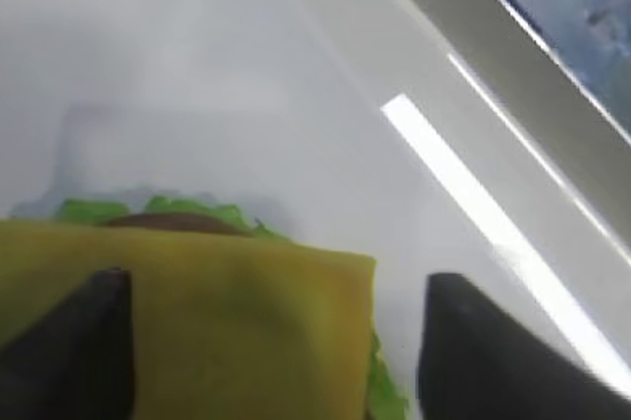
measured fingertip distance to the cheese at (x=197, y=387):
2.6 cm.
